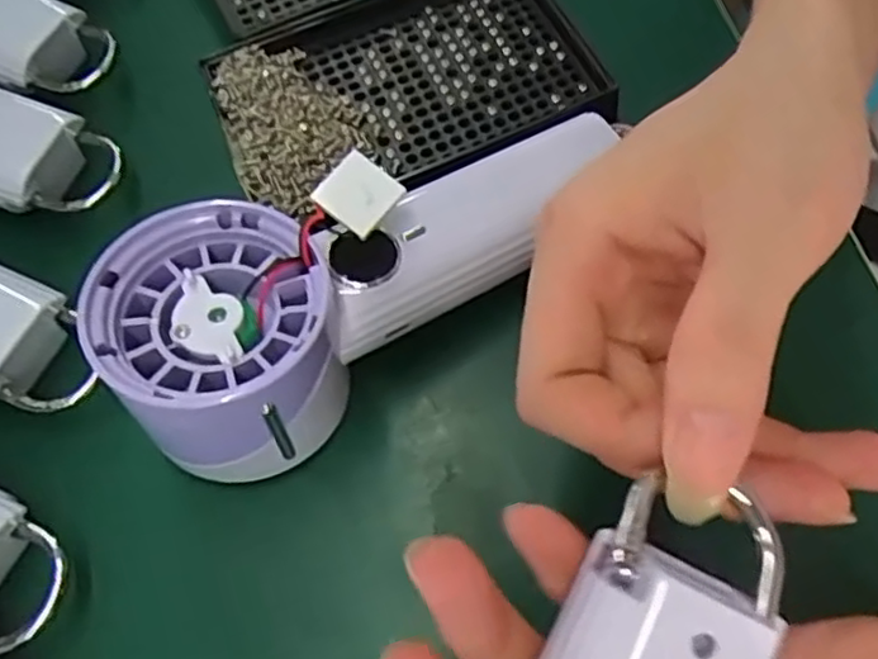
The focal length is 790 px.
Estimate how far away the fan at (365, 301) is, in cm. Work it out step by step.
Edges: (180, 469), (592, 112)
True span ≈ 16.5 cm
Span in the image = √((592 − 180)² + (469 − 112)²) = 545 px
Depth = focal length × true span / span in the image = 790 × 16.5 / 545 = 23.9 cm
